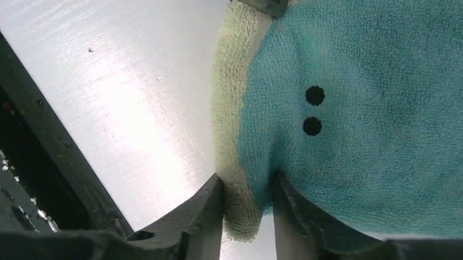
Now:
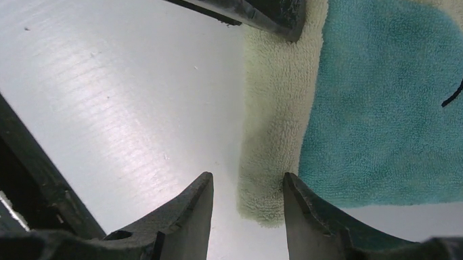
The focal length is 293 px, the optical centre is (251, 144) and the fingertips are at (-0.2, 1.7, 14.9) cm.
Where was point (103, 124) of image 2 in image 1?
[163, 154]
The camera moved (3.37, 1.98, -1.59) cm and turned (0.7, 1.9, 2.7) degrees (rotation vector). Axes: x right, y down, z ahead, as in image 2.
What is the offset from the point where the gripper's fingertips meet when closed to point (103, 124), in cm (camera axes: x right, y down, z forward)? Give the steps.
Same point in image 1: (163, 154)
Lens distortion: small
With the camera's turn undone = (163, 154) rotated by (-0.7, -1.9, -2.7) degrees = (153, 162)
Shift in x = 153 − 103 = 50 px
Pixels from centre = 153 − 251 = -98 px
Depth = (focal length × move right − pixels from centre × move ahead) ÷ shift = (293 × 3.37 − (-98) × (-1.59)) ÷ 50 = (987.41 − 155.82) ÷ 50 = 831.59 ÷ 50 = 16.6 cm
Right of the camera = (x − centre x) × depth ÷ focal length = (103 − 251) × 16.6 ÷ 293 = -8.4 cm
Down from the camera = (y − centre y) × depth ÷ focal length = (124 − 144) × 16.6 ÷ 293 = -1.1 cm
From the fingertips = (right, down, depth) − fingertips = (-8.4, -1.1, 16.6) − (-0.2, 1.7, 14.9) = (-8.2, -2.8, 1.7) cm
Between the fingers? no
